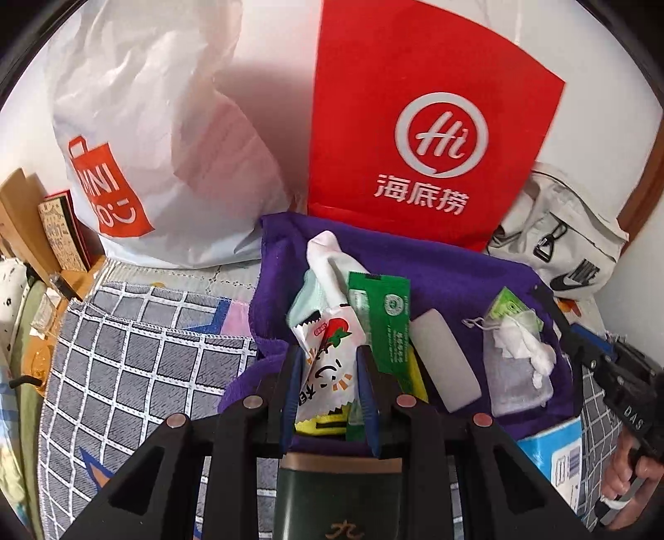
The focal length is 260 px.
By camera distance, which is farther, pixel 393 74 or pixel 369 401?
pixel 393 74

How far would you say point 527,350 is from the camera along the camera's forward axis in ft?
0.658

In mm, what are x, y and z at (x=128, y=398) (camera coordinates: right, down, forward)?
(-183, 101, 164)

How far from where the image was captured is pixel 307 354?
13.5 cm

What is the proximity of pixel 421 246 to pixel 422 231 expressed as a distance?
16mm

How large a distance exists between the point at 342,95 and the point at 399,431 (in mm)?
218

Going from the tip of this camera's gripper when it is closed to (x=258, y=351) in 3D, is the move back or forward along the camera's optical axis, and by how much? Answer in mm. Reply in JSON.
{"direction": "forward", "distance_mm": 49}

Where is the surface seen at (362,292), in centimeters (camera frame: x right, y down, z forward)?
(2.5, 0.3, 18.4)

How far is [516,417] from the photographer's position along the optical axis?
18.4 centimetres

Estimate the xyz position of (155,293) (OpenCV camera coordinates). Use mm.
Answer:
(-182, 4, 225)

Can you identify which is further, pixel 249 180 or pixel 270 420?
pixel 249 180

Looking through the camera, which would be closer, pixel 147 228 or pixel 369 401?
pixel 369 401

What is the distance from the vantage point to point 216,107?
0.132 meters

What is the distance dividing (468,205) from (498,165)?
5.7 centimetres

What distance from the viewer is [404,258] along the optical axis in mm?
273

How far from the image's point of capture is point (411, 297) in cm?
26.0

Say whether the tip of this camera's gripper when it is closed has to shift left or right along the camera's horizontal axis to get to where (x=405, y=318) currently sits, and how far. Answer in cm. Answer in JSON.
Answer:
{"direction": "right", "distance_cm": 6.0}

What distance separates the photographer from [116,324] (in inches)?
7.72

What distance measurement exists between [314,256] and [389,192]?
0.110m

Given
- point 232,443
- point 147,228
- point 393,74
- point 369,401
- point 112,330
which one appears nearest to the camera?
point 232,443

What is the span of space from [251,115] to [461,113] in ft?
0.785

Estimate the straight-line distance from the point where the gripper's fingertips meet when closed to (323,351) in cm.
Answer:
0.4

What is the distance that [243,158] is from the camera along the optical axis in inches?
7.19

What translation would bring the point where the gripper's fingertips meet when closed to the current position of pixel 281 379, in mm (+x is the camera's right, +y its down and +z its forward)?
(-18, 0, -38)

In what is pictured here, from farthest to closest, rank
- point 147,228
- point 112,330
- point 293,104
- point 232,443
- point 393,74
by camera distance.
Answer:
point 293,104 → point 112,330 → point 147,228 → point 393,74 → point 232,443

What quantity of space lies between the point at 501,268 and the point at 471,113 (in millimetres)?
197

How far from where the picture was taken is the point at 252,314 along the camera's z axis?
192 millimetres
